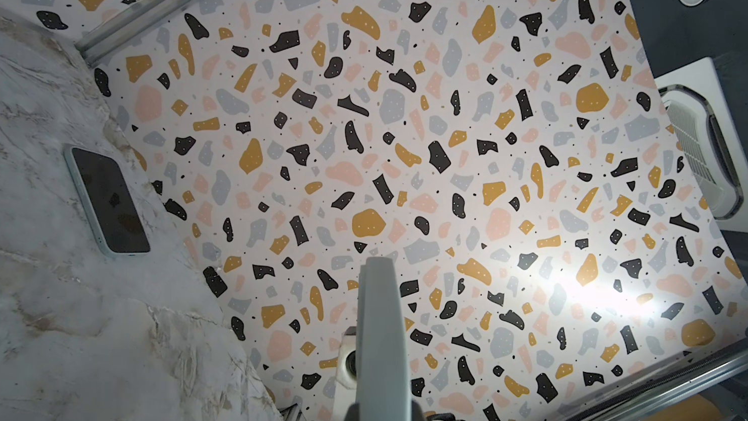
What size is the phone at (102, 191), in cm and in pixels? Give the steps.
Physical span ~ 14.9 cm
Endpoints: (87, 150), (127, 255)
Apparent span = sqrt((127 - 87)**2 + (255 - 150)**2) = 112 px
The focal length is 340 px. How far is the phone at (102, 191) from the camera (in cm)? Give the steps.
Depth = focal length * physical span / apparent span = 340 * 14.9 / 112 = 45.2 cm
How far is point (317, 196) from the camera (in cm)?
66.9
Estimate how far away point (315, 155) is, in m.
0.659
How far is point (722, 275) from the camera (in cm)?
69.7
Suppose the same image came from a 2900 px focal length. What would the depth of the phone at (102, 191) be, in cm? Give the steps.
Depth = focal length * physical span / apparent span = 2900 * 14.9 / 112 = 385.8 cm
